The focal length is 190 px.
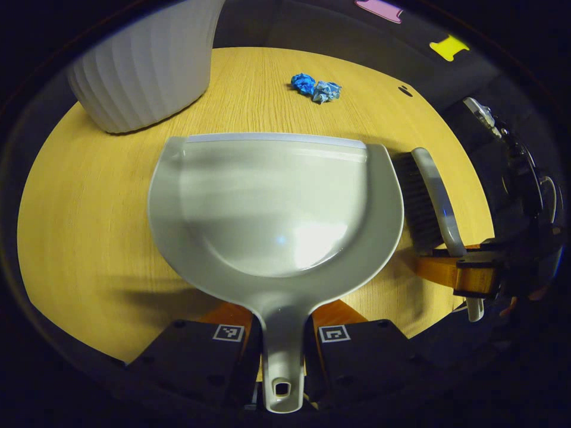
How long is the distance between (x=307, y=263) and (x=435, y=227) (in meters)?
0.181

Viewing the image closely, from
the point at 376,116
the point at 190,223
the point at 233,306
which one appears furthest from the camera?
the point at 376,116

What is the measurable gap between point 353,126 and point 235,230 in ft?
0.774

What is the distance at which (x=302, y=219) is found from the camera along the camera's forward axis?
163 millimetres

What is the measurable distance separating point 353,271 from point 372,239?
1.39 inches

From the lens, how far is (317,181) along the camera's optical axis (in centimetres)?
16.9

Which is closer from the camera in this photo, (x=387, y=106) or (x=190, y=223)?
(x=190, y=223)

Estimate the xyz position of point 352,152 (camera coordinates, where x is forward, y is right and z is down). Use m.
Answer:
(0.169, 0.065, -0.068)

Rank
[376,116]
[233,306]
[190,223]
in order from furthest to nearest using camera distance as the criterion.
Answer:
[376,116] → [190,223] → [233,306]

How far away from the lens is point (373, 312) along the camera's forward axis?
16.6 centimetres

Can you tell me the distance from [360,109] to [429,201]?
0.678 feet

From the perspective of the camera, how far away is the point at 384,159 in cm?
15.7

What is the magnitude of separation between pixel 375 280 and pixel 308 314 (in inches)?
4.55

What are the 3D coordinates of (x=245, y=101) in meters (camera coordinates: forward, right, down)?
(0.227, -0.056, -0.186)

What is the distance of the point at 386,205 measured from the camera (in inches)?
5.83

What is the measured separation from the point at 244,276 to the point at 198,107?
0.836 feet

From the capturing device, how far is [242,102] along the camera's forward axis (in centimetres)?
22.5

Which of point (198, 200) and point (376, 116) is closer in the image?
point (198, 200)

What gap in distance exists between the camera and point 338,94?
237mm

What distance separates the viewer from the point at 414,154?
0.637 ft

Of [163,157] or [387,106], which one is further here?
[387,106]

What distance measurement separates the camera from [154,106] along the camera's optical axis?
15.5 cm

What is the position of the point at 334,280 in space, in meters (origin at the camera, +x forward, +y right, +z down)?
(0.128, 0.036, 0.055)
